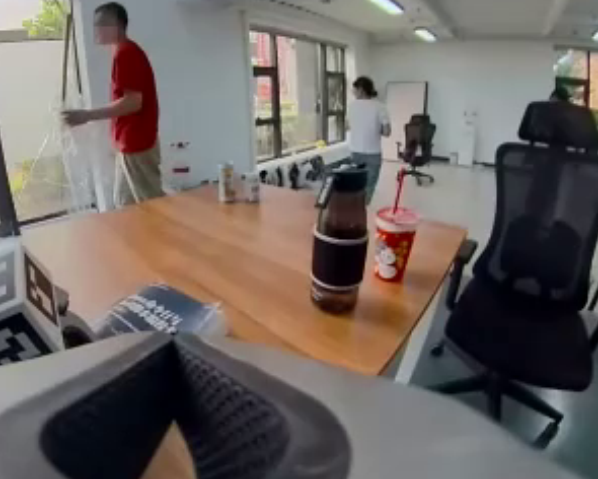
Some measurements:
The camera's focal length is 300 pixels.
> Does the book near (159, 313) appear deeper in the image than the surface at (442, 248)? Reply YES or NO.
NO.
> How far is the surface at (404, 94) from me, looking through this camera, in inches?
241.5in.
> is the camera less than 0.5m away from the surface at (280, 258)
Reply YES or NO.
NO.
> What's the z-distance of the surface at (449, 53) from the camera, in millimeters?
5354mm.
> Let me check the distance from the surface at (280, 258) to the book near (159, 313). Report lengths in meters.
0.360m.
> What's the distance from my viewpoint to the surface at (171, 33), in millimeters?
2737mm.
